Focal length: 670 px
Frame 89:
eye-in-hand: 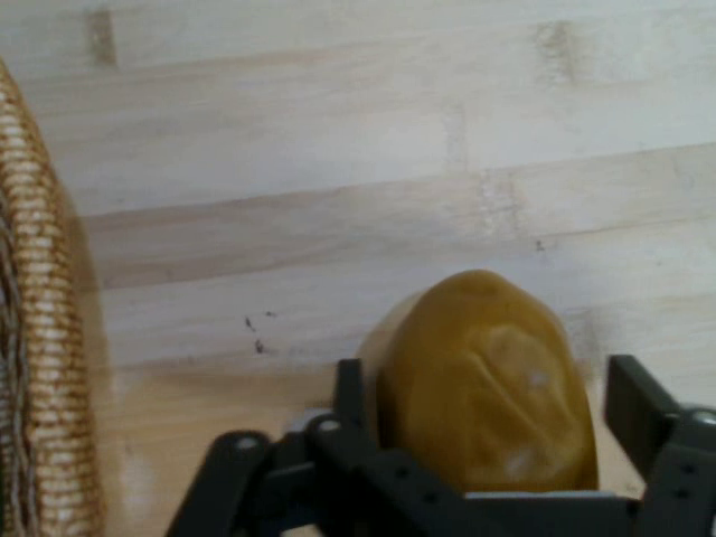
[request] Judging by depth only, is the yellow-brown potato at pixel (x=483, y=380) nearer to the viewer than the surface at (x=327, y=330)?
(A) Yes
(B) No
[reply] (A) Yes
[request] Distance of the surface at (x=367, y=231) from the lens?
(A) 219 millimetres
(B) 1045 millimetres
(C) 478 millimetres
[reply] (A) 219 millimetres
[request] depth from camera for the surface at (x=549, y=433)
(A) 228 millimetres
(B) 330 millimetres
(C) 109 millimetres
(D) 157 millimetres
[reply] (D) 157 millimetres
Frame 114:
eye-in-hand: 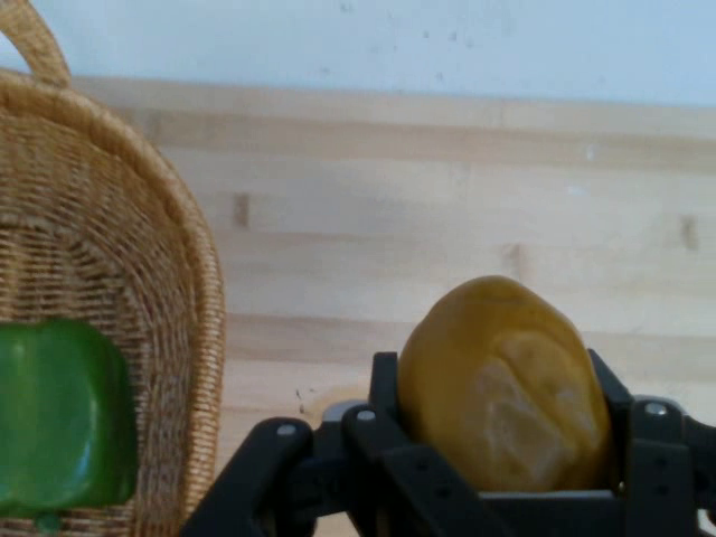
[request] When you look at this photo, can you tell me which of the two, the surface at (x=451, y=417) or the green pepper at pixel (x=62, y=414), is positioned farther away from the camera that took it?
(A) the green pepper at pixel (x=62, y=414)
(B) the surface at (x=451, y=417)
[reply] (A) the green pepper at pixel (x=62, y=414)
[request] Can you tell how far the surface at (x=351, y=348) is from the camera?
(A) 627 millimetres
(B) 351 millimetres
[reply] (B) 351 millimetres
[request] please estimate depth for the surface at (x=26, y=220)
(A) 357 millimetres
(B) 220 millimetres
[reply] (A) 357 millimetres
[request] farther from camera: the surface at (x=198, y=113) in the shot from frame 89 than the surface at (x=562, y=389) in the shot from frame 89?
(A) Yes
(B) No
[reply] (A) Yes
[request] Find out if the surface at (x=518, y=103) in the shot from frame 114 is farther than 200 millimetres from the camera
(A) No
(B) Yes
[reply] (B) Yes
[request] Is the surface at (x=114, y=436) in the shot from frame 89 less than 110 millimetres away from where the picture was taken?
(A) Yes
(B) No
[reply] (B) No
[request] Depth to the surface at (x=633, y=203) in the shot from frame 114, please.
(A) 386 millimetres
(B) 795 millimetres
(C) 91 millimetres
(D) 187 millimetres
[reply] (A) 386 millimetres
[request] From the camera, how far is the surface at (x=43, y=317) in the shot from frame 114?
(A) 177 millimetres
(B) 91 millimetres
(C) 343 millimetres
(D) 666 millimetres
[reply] (C) 343 millimetres
